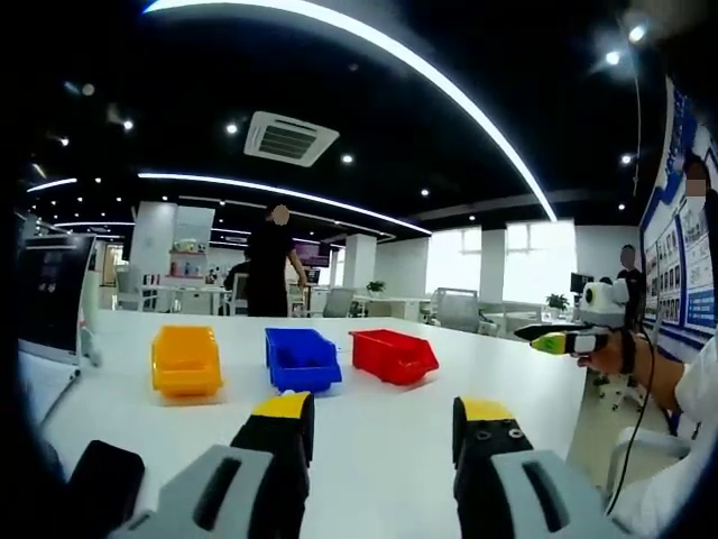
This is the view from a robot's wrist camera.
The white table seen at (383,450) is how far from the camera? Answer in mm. 226 millimeters
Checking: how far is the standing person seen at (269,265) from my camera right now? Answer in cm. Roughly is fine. 151 centimeters
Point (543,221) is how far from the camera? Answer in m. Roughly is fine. 3.83 meters
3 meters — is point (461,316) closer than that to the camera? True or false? true
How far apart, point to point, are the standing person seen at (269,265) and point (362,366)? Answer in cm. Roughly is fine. 127 centimeters
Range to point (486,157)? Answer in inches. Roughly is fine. 106 inches
